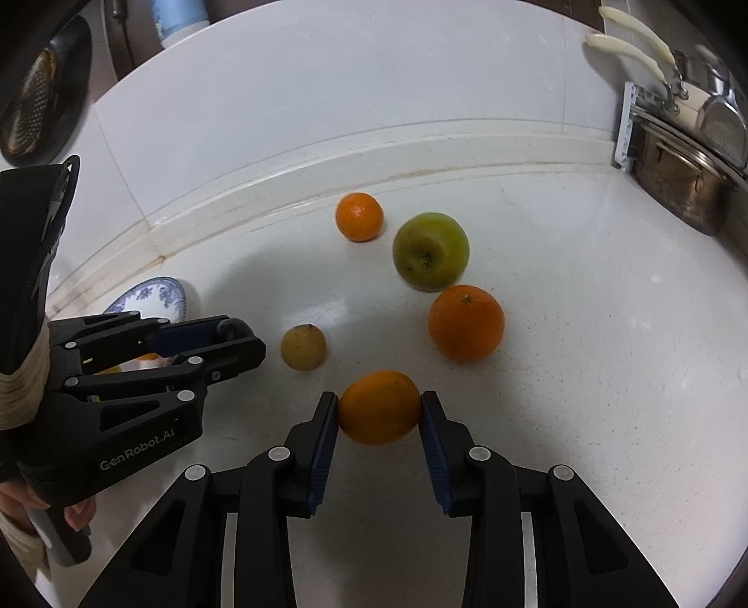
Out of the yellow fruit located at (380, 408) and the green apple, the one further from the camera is the green apple.
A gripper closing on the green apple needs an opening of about 1.8 inches.
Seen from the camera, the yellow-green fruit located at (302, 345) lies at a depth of 5.9 inches.
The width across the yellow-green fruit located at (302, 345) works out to 1.0 inches.
